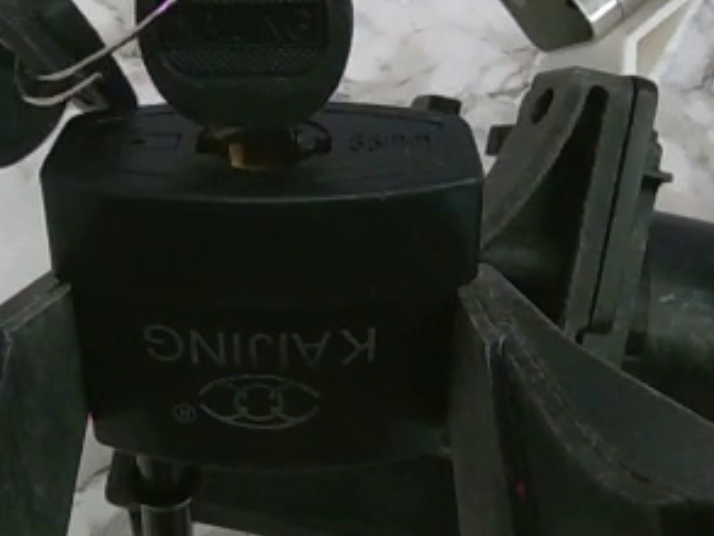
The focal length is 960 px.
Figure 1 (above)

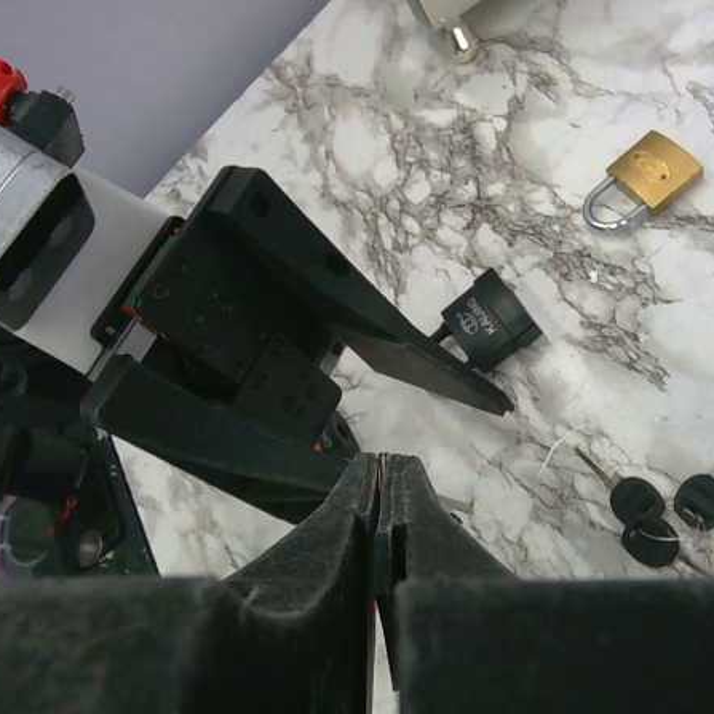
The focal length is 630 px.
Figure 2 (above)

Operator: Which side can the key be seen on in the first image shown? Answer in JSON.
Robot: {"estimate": "left"}
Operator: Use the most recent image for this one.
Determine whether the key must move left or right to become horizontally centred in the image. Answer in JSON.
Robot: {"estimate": "left"}
